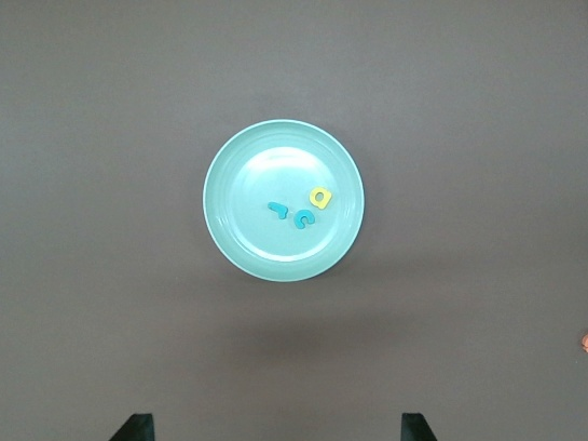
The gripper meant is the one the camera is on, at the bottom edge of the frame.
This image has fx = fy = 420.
the green plate near (267, 221) L/R of the fingertips	left
the green plate near (267, 221) camera depth	53.6 cm
tool-frame up/down offset to the green plate near (267, 221)	up 8.4 cm
